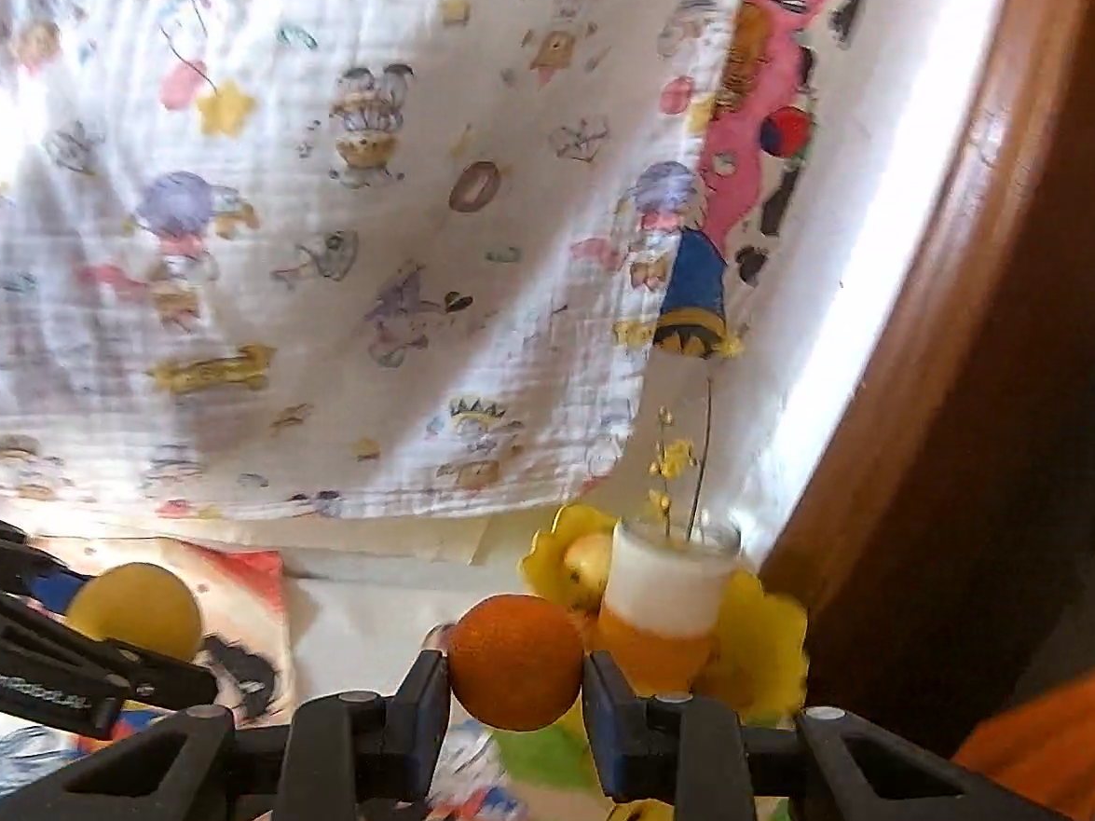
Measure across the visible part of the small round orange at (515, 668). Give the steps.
Real size ~ 2.7 cm
Endpoints: (515, 595), (515, 732)
Apparent size = 732 - 595 = 137 px
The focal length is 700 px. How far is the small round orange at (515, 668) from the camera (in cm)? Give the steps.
Depth = focal length * real size / apparent size = 700 * 2.7 / 137 = 13.8 cm
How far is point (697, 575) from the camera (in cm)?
42.0
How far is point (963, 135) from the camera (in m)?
0.373
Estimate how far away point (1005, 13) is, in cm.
31.5
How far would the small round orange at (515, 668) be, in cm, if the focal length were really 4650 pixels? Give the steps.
Depth = focal length * real size / apparent size = 4650 * 2.7 / 137 = 91.6 cm
